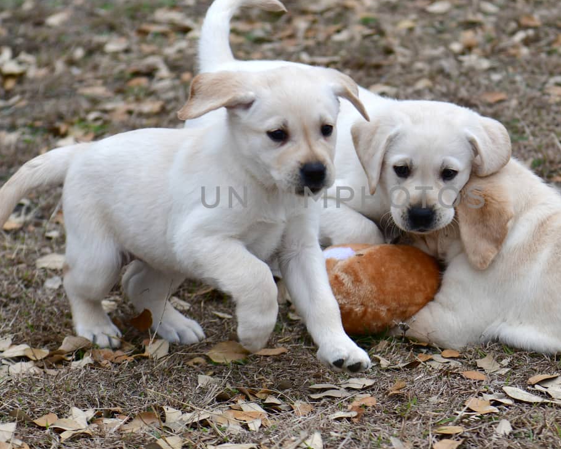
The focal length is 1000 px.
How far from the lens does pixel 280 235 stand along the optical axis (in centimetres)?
388

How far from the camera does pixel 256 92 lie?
3.59m

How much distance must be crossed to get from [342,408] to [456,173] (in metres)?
1.15

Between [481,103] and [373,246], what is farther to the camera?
[481,103]

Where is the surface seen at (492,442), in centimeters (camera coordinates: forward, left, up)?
(318, -68, -70)

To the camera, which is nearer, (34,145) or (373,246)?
(373,246)

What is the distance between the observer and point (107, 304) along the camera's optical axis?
4604 mm

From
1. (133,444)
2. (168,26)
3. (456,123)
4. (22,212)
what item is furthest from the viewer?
(168,26)

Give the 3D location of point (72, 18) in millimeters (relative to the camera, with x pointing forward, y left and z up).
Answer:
(7962, 1638, 1628)

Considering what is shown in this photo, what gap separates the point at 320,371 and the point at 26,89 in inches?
162

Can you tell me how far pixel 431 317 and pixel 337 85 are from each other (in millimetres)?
996

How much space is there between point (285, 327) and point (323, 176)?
2.89ft

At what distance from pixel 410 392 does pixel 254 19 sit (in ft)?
15.5

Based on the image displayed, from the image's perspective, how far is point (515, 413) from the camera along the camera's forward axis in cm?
333

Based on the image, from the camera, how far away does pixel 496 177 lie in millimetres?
4117

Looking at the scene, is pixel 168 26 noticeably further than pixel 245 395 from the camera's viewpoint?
Yes

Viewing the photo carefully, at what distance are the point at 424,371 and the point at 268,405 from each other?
0.59 meters

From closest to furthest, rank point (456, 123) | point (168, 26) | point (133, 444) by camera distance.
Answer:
point (133, 444) → point (456, 123) → point (168, 26)

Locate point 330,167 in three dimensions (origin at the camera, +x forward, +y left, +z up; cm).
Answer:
(353, -18, 20)

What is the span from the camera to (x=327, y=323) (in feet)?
12.3

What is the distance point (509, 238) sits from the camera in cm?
396

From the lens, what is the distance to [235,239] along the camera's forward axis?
12.4 feet

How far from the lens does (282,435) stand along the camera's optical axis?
3.28 meters
